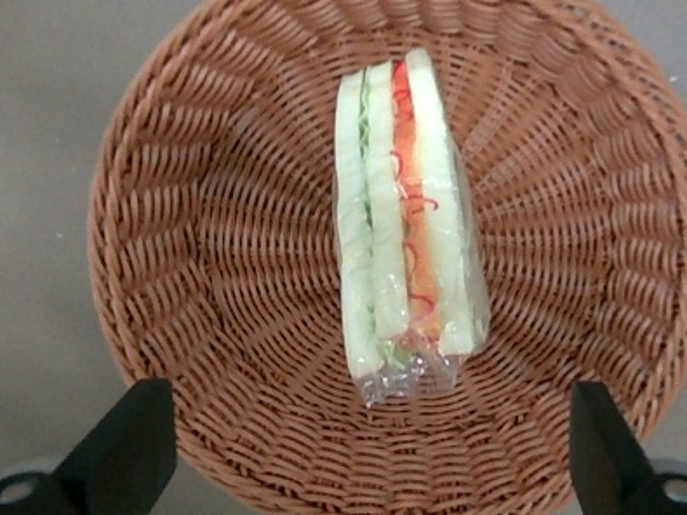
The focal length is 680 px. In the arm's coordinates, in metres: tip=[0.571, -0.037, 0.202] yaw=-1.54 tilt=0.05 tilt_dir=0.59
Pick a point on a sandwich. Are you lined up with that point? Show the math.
Sandwich: at (407, 228)
Spot straight below the gripper: (398, 289)
Gap right in the image ~ 0.003 m
Gap up in the image ~ 0.019 m
Image right, in the arm's axes = (cos(yaw), sin(yaw)) = (cos(-1.54), sin(-1.54)) = (0.031, -1.000)
Image up, in the arm's axes = (-sin(yaw), cos(yaw)) = (1.000, 0.031)
Move = gap right * image right + gap up * image up = 0.003 * (0.031, -1.000) + 0.019 * (1.000, 0.031) = (0.019, -0.002) m
Goal = tip + move = (0.571, -0.037) + (0.019, -0.002) = (0.590, -0.039) m
Distance to move = sqrt(0.019**2 + (-0.002)**2) = 0.019 m
Lined up (within 0.02 m)? 0.019 < 0.02, so yes
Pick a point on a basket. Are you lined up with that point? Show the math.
Basket: at (216, 274)
Spot straight below the gripper: (398, 289)
Gap right in the image ~ -0.105 m
Gap up in the image ~ -0.024 m (as if seen from straight overhead; perspective puts the point's pixel above the landing spot)
Image right, in the arm's axes = (cos(yaw), sin(yaw)) = (cos(-1.54), sin(-1.54)) = (0.031, -1.000)
Image up, in the arm's axes = (-sin(yaw), cos(yaw)) = (1.000, 0.031)
Move = gap right * image right + gap up * image up = -0.105 * (0.031, -1.000) + (-0.024) * (1.000, 0.031) = (-0.027, 0.104) m
Goal = tip + move = (0.571, -0.037) + (-0.027, 0.104) = (0.544, 0.067) m
Distance to move = sqrt((-0.027)**2 + 0.104**2) = 0.107 m
Lined up (within 0.02 m)? 0.107 >= 0.02, so no
